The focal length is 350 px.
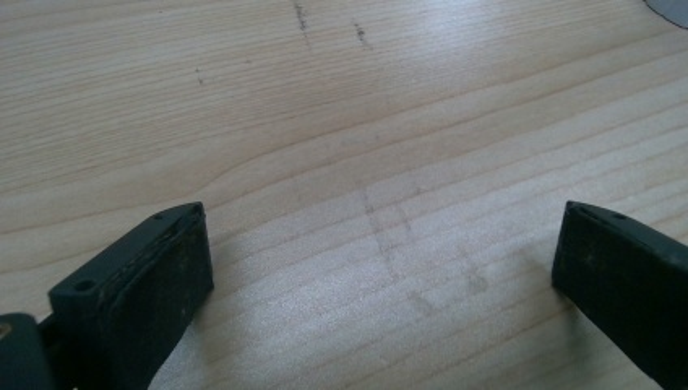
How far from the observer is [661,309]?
0.199 feet

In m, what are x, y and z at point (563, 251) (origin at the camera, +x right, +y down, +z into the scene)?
(0.051, 0.013, 0.082)

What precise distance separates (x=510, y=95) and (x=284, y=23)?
0.091 metres

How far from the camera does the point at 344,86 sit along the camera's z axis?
0.126 m

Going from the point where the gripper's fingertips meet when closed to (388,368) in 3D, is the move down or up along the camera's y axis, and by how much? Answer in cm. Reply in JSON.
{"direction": "down", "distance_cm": 3.5}

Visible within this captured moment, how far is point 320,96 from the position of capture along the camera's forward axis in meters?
0.124

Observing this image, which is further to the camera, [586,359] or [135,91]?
[135,91]

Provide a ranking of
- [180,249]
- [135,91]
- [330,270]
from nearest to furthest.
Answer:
[180,249]
[330,270]
[135,91]

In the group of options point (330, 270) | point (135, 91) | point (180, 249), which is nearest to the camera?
point (180, 249)

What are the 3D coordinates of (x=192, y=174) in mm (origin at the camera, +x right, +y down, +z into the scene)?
(-48, -6, 111)

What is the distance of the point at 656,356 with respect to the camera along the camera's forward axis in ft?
0.205

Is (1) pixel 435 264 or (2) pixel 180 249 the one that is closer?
(2) pixel 180 249

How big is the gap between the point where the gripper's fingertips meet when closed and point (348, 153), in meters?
0.022

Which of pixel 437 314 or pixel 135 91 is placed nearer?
pixel 437 314

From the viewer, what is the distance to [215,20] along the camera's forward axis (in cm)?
14.2

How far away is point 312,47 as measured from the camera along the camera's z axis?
135mm

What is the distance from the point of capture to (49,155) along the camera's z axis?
0.375 ft

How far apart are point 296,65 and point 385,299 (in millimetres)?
89

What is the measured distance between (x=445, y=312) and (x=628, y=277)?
41 mm

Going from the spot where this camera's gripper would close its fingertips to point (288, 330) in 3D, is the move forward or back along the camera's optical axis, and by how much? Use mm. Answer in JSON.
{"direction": "back", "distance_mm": 23}

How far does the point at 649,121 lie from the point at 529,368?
95 mm

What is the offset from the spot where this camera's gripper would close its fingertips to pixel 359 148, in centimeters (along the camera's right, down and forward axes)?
(-0.5, -2.3, 0.1)

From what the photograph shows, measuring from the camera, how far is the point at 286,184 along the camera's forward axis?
10.9cm

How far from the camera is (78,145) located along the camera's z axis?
116mm

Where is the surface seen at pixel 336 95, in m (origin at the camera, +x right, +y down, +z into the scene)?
(-0.003, -0.035, 0.125)

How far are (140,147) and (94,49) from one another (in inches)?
2.13

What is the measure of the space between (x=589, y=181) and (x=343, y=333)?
0.289 feet
